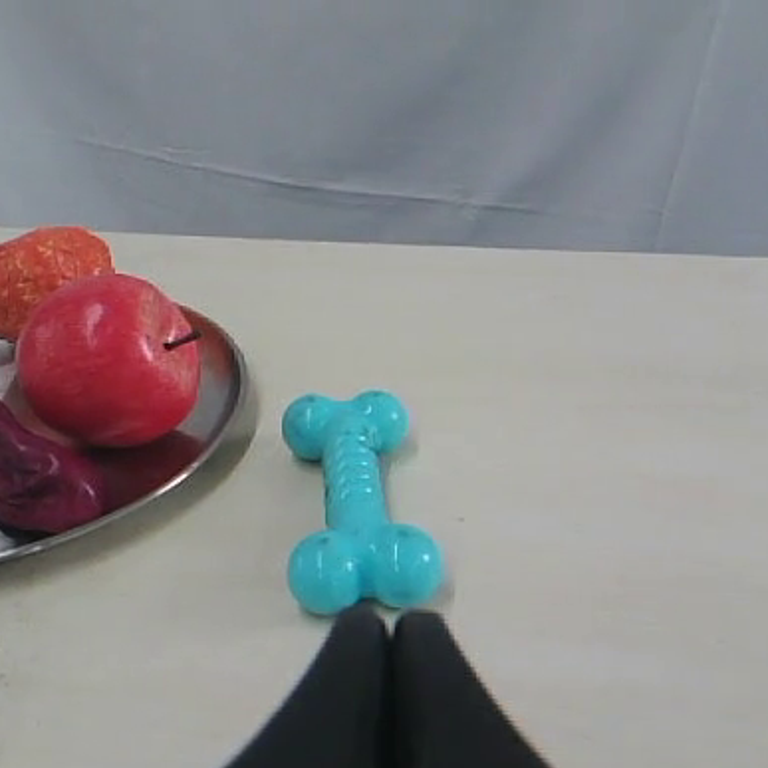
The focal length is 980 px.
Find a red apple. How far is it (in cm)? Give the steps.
Position in the image: (106, 348)
Opposite edges: (16, 360), (199, 360)
Apparent size = 199 - 16 = 183 px
Actual size: about 8.3 cm
Depth = focal length * actual size / apparent size = 980 * 8.3 / 183 = 44.4 cm
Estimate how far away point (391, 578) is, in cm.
36.9
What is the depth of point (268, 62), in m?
1.01
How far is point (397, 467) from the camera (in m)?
0.46
